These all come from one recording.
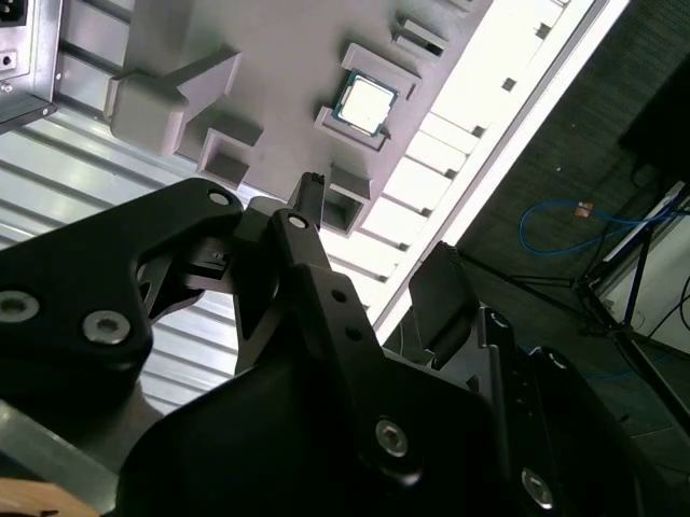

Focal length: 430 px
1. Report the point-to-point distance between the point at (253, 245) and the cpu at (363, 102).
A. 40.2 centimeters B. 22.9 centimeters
B
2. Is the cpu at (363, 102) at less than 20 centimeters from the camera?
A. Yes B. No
B
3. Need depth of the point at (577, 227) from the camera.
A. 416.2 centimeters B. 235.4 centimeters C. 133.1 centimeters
C
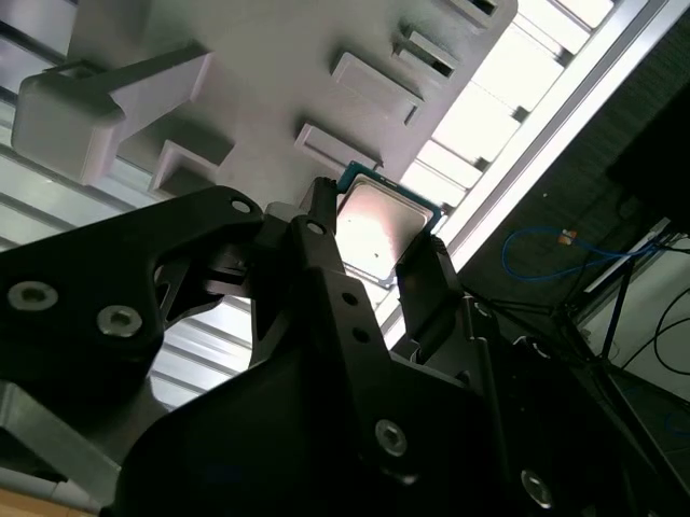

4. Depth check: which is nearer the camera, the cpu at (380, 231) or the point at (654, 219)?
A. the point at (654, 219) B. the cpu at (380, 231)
B
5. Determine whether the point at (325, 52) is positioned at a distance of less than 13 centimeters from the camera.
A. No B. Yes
A
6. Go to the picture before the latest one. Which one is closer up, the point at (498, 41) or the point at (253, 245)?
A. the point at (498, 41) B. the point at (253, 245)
B
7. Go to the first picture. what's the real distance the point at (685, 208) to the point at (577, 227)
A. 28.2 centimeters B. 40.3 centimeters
A
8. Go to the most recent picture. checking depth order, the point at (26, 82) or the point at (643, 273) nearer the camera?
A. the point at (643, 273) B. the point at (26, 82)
B
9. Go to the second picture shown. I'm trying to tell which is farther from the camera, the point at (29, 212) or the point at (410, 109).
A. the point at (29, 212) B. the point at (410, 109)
A
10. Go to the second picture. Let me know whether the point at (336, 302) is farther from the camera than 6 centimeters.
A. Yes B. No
A
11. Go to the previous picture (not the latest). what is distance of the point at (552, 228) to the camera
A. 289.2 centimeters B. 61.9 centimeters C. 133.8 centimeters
C
